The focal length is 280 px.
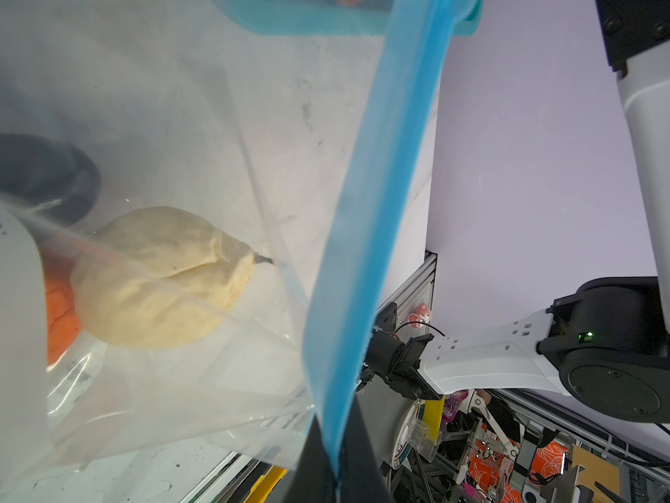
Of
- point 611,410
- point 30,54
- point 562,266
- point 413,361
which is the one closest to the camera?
point 30,54

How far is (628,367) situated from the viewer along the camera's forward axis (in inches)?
7.32

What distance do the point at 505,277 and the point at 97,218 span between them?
722 millimetres

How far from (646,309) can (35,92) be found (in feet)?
1.384

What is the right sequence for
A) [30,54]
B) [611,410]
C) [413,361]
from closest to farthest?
[30,54], [611,410], [413,361]

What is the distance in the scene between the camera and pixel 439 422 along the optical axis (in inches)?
34.00

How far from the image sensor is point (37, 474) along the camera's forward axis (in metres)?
0.197

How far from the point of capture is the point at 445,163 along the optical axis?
627mm

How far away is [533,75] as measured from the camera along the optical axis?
0.480 m

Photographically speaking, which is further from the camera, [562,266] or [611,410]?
[562,266]

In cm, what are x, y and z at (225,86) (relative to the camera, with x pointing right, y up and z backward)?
(-8.8, 12.4, -22.7)

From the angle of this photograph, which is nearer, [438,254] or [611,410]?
[611,410]

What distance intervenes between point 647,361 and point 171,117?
0.361 metres

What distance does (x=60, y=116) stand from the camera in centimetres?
16.3

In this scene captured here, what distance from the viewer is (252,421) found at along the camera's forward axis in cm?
34.1

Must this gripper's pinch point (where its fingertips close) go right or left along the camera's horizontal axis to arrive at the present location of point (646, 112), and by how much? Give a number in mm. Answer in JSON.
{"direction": "right", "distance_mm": 151}

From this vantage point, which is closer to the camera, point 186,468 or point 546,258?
point 186,468

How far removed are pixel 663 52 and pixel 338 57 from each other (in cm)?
26.4

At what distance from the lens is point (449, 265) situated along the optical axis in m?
0.724

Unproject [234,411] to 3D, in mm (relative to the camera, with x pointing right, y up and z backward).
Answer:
(-111, -166, -318)

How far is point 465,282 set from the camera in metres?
0.714

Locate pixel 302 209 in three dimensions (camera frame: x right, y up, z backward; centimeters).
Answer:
(-3.7, 4.5, -32.6)

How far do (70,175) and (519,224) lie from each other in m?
0.685

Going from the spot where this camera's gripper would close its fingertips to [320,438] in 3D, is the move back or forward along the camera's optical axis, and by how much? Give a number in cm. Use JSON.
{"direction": "back", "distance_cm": 2.3}

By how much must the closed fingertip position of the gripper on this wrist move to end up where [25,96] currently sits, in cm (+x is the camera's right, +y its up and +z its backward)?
(-16.5, 12.7, -5.7)

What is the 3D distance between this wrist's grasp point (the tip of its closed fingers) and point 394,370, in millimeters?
399
